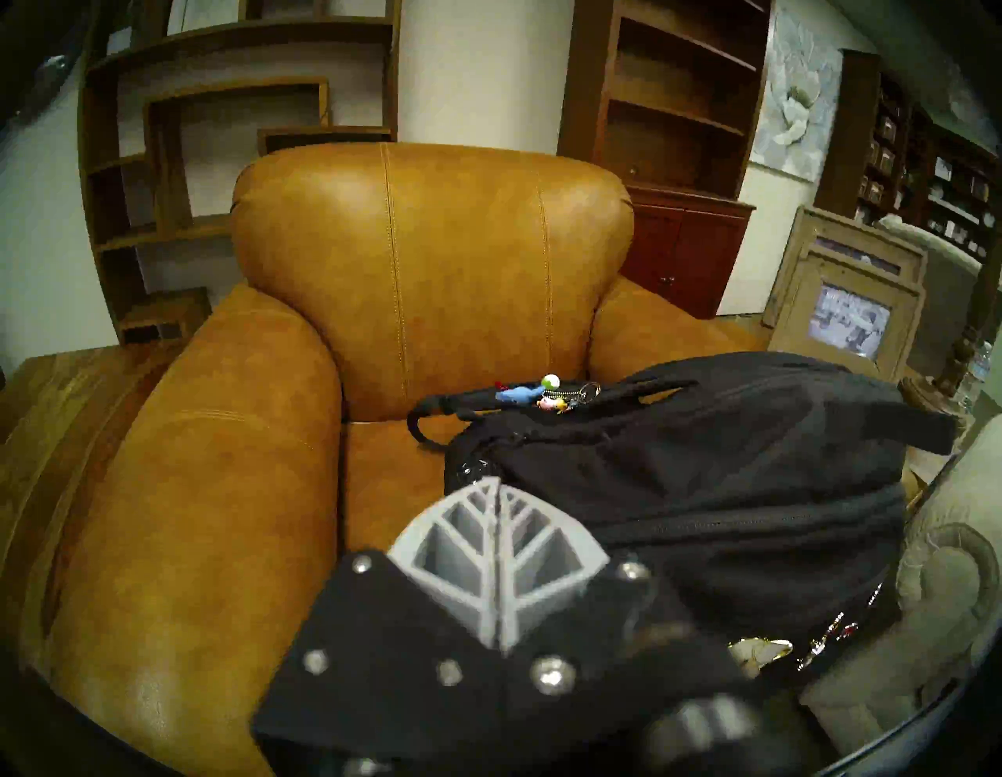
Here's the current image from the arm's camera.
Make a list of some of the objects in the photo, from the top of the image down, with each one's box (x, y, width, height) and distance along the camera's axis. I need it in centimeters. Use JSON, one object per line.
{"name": "wooden bookshelf", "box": [558, 0, 214, 318], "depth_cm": 161.4}
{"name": "white flower painting", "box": [751, 7, 91, 175], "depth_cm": 193.9}
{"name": "brown leather armchair", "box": [34, 144, 706, 631], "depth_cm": 62.9}
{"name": "wooden picture frame", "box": [768, 249, 157, 134], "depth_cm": 68.6}

